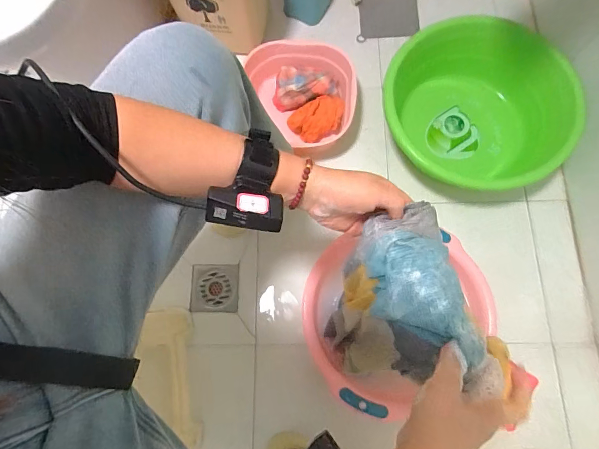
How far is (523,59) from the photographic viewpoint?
813mm

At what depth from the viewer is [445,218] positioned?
2.676 feet

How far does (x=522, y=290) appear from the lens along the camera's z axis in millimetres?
775

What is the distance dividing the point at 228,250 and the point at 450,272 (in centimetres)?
54.0

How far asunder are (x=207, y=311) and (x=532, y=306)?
0.691 m

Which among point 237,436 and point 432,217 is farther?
point 237,436

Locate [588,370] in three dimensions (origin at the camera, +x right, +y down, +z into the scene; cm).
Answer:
(57.6, 29.2, 71.8)

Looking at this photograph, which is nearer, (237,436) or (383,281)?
(383,281)

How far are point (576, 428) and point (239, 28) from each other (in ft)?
3.612

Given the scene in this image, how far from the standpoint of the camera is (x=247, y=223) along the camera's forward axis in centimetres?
32.9

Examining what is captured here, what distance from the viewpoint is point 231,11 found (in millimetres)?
785

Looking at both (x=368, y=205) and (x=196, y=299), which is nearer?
(x=368, y=205)

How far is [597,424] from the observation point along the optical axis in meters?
0.696

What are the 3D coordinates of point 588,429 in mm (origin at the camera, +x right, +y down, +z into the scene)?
(557, 396, 695)

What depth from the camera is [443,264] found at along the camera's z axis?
1.197ft

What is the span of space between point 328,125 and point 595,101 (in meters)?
0.586

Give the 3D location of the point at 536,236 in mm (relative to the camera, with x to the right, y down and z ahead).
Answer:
(527, 28, 802)

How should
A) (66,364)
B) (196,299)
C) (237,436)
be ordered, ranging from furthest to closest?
(196,299)
(237,436)
(66,364)

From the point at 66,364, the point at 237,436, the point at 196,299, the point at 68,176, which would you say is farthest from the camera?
the point at 196,299

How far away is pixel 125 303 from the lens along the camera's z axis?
0.386 metres

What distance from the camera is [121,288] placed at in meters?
0.382

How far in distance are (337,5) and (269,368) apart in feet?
3.062

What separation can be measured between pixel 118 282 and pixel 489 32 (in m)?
0.906
